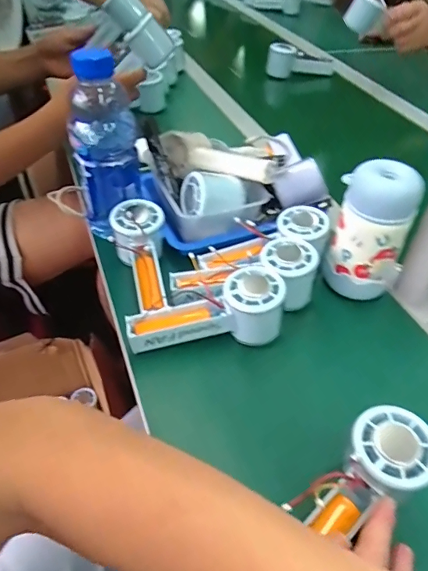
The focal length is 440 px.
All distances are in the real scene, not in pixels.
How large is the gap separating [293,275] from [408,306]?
14.0 centimetres

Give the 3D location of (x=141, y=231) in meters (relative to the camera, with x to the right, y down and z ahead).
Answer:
(-0.077, -0.057, 0.468)

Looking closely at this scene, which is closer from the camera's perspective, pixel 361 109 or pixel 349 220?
pixel 349 220

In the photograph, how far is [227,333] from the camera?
431 mm

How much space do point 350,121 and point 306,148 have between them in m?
0.128

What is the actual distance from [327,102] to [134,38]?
56.9 cm

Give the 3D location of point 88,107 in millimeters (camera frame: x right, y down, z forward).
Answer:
(-129, -183, 454)

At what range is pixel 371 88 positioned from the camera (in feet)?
3.538

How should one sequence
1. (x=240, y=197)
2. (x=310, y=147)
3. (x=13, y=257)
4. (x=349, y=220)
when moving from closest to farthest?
(x=349, y=220) → (x=240, y=197) → (x=13, y=257) → (x=310, y=147)

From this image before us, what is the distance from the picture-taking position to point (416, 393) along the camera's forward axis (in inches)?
17.76

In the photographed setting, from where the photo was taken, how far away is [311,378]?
474mm

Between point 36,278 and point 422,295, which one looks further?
point 36,278

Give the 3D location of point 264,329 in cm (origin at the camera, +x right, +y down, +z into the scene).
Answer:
(4.7, 4.2, 41.6)

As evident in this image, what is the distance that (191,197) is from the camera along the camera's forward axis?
1.663 ft

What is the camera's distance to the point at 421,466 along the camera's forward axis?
0.296m

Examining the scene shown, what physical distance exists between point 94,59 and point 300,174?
27.0 cm

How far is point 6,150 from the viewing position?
2.283 feet

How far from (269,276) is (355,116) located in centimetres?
86.1

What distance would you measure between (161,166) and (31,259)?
1.263 feet

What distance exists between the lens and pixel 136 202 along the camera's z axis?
495 millimetres

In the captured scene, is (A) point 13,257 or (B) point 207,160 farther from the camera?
(A) point 13,257

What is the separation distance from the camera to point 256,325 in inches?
16.15

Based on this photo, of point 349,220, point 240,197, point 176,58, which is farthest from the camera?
point 176,58
